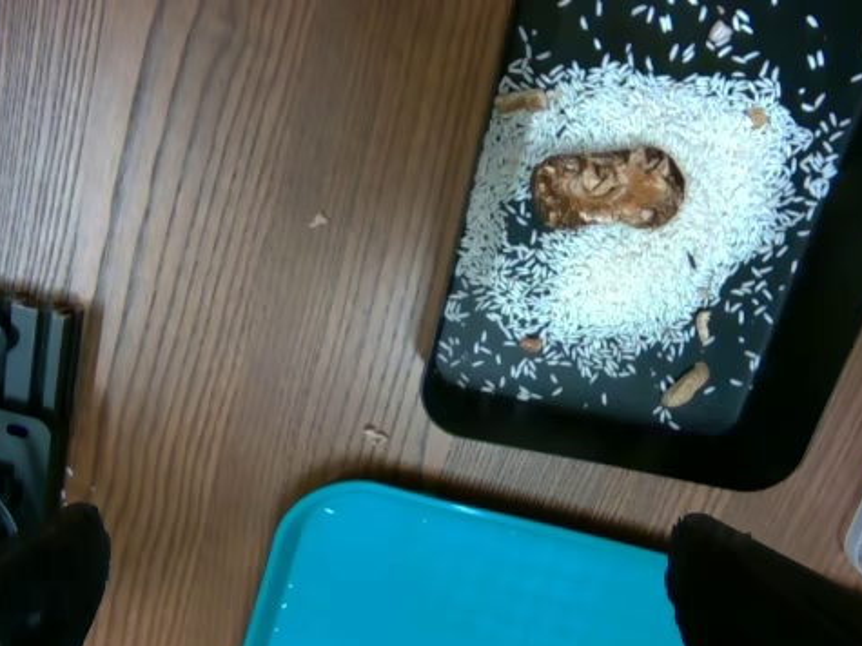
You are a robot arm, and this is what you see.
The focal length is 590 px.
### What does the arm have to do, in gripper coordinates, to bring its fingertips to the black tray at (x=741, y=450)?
18.4 cm to the right, 12.0 cm down, 17.7 cm forward

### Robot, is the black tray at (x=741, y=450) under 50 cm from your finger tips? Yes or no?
Yes

